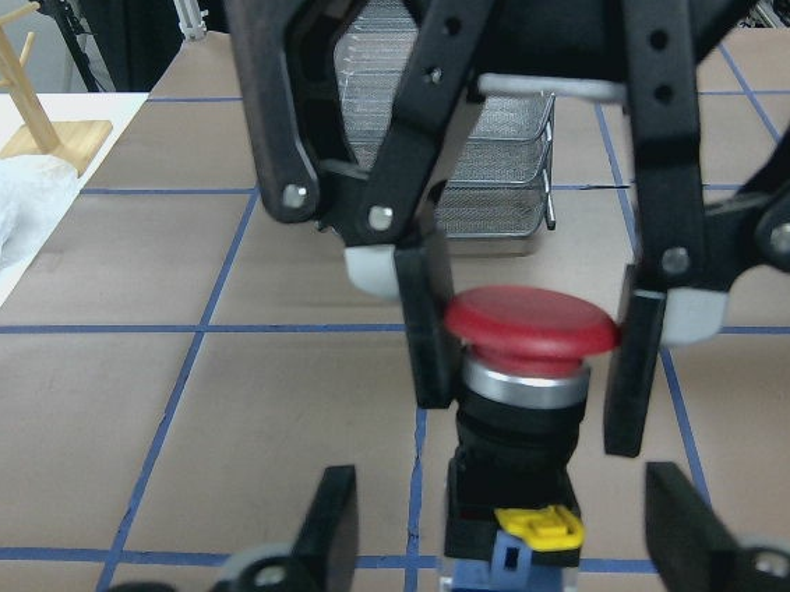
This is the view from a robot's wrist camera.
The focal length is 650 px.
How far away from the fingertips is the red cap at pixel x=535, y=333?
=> 4.7 cm.
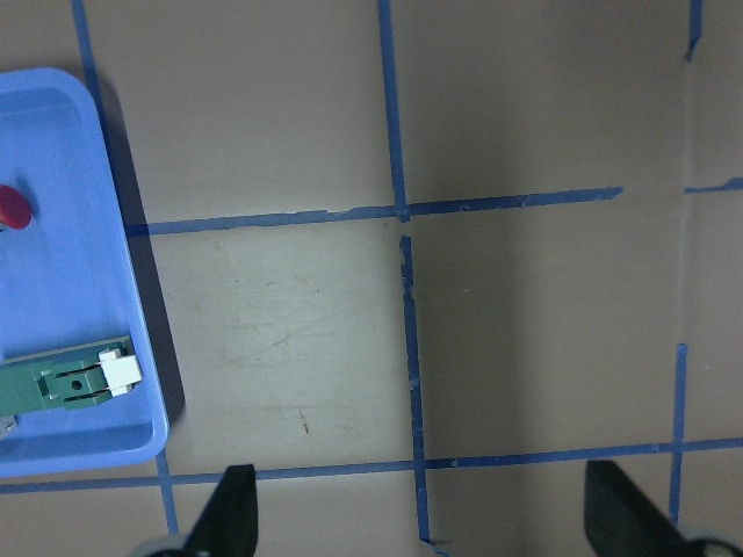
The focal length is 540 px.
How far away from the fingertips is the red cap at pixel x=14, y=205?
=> 42.7 cm.
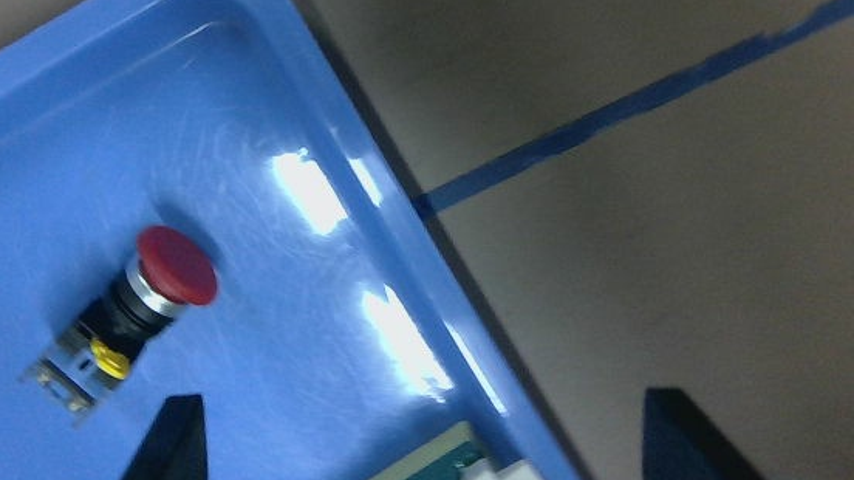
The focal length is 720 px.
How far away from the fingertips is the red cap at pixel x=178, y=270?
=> 14.2 cm.
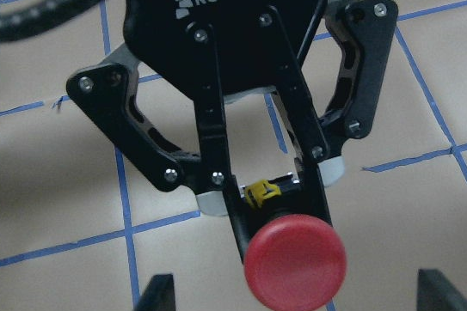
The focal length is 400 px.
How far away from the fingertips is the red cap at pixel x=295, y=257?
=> 1.6 cm.
